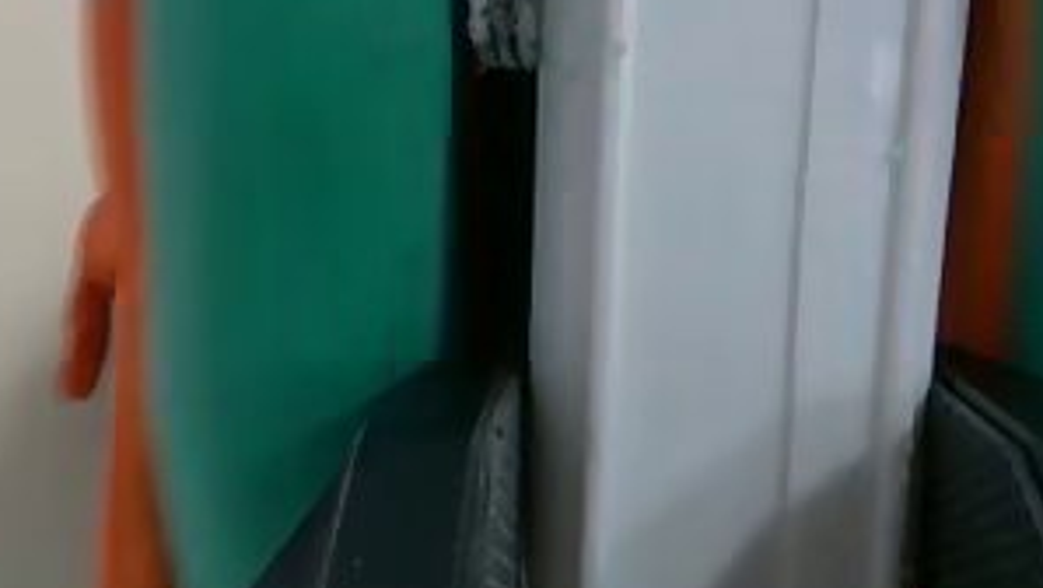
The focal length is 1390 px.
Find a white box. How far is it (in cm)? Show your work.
Position in the image: (726, 267)
Edge pixels: (535, 295), (937, 316)
Span in the image = sqrt((937 - 535)^2 + (316 - 295)^2) = 403 px
Actual span ≈ 2.5 cm
Distance = focal length * actual span / span in the image = 1390 * 2.5 / 403 = 8.6 cm
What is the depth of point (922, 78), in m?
0.08
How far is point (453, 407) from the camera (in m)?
0.08
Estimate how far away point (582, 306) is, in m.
0.08
